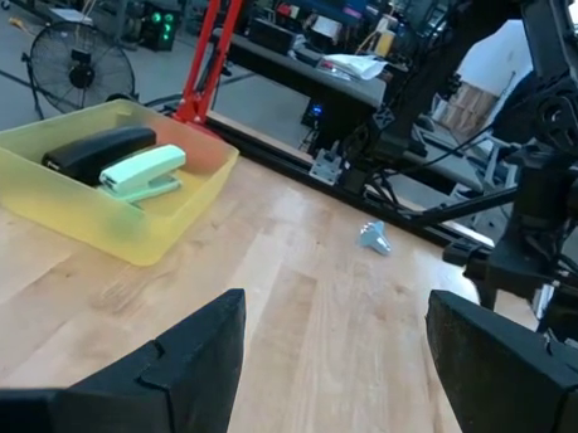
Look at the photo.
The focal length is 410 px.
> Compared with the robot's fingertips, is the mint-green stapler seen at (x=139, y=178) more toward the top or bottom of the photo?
The mint-green stapler seen at (x=139, y=178) is closer to the top edge than the robot's fingertips.
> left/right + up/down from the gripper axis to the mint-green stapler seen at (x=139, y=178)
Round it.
To center the mint-green stapler seen at (x=139, y=178) on the tool axis, the gripper moves 20 centimeters left and 5 centimeters down.
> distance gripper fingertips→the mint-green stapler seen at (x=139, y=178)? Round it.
The separation between the fingertips and the mint-green stapler seen at (x=139, y=178) measures 43 centimeters.
